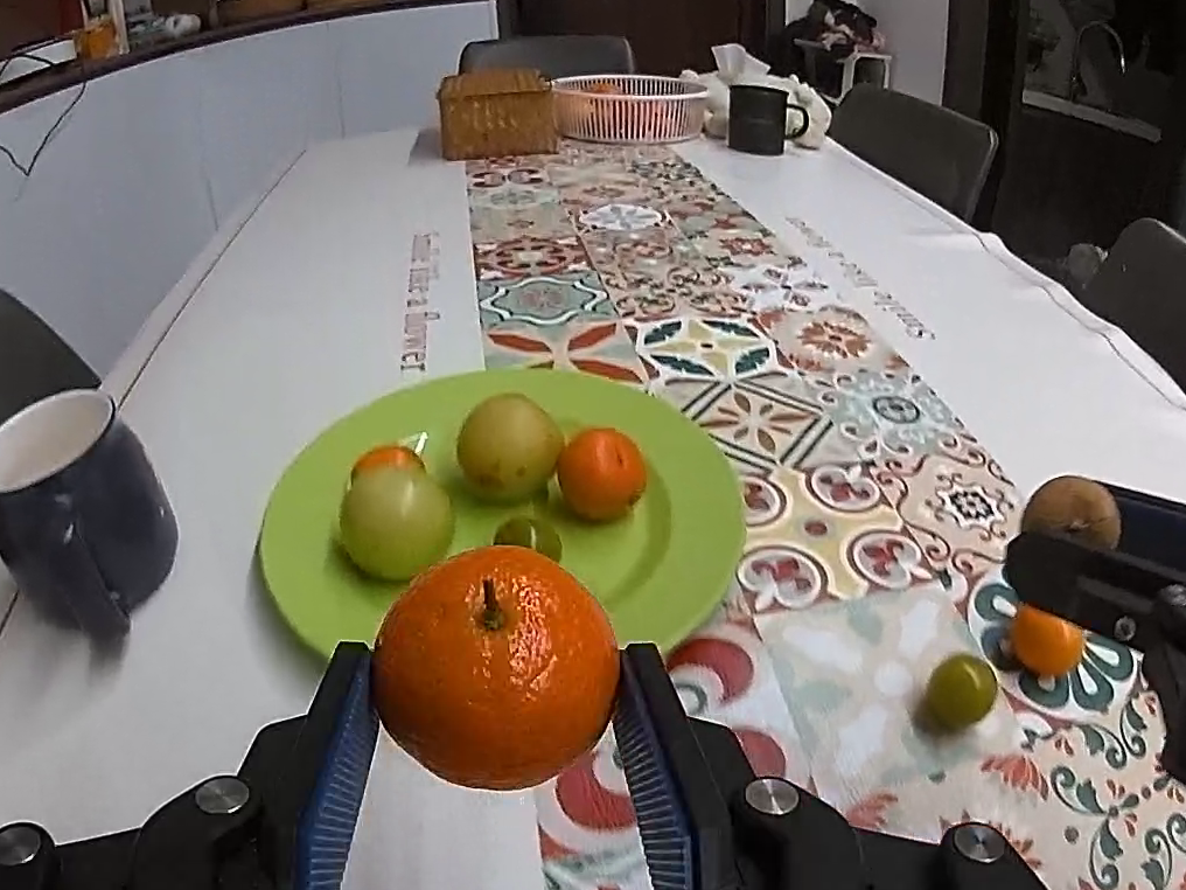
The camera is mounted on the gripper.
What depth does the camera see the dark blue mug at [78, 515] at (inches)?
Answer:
10.5 in
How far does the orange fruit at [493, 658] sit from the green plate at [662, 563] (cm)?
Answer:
20.8 cm
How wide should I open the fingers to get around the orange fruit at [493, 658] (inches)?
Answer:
1.5 in
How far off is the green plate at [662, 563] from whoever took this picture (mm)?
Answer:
295 mm
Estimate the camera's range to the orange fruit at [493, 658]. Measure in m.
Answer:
0.099 m
